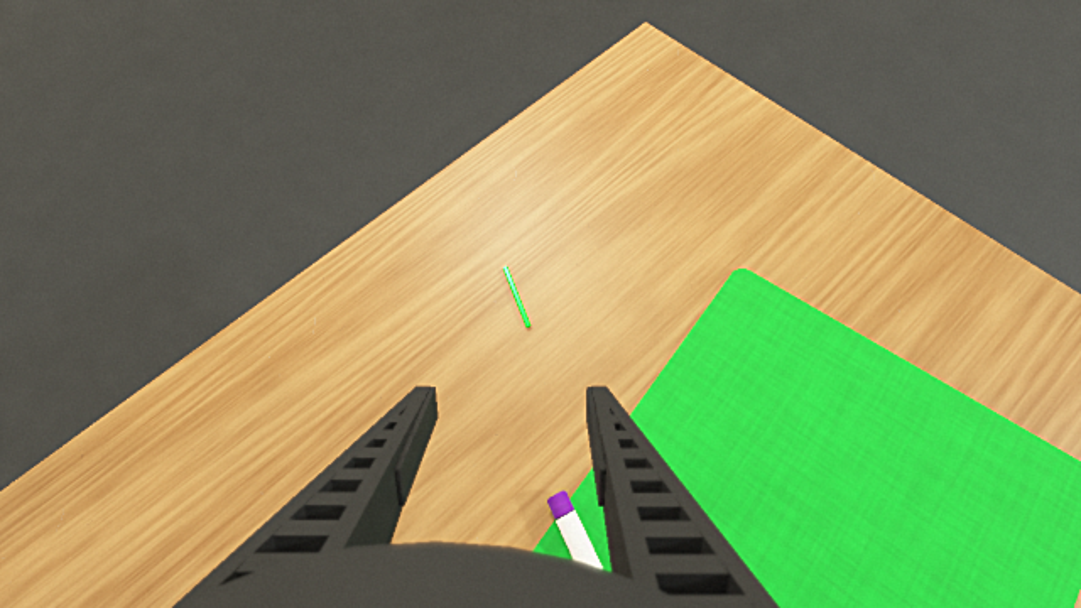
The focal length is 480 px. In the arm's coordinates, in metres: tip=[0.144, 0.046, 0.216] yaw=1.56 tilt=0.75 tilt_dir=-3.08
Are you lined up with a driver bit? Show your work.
Driver bit: at (517, 298)
Spot straight below the gripper: (545, 453)
Gap right in the image ≈ -0.018 m
Gap up in the image ≈ 0.094 m
Image right, in the arm's axes = (cos(yaw), sin(yaw)) = (cos(1.56), sin(1.56)) = (0.011, 1.000)
Image up, in the arm's axes = (-sin(yaw), cos(yaw)) = (-1.000, 0.011)
Move = gap right × image right + gap up × image up = -0.018 × (0.011, 1.000) + 0.094 × (-1.000, 0.011) = (-0.094, -0.017) m
Target = tip + move = (0.144, 0.046) + (-0.094, -0.017) = (0.050, 0.029) m
Distance to move = √((-0.094)² + (-0.017)²) = 0.096 m
Lined up (within 0.02 m)? 0.096 ≥ 0.02, so no
